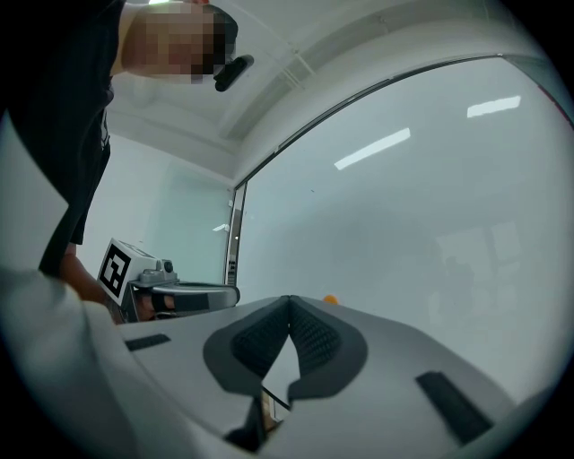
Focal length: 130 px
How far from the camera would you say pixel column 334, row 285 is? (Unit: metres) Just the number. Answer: 0.248
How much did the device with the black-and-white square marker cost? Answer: The photo can't show that.
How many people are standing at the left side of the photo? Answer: There is one person standing on the left.
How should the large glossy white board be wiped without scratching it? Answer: Wipe it gently with a soft, clean cloth.
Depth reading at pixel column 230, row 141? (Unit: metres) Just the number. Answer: 2.077
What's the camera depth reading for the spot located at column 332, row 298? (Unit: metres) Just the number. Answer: 0.244
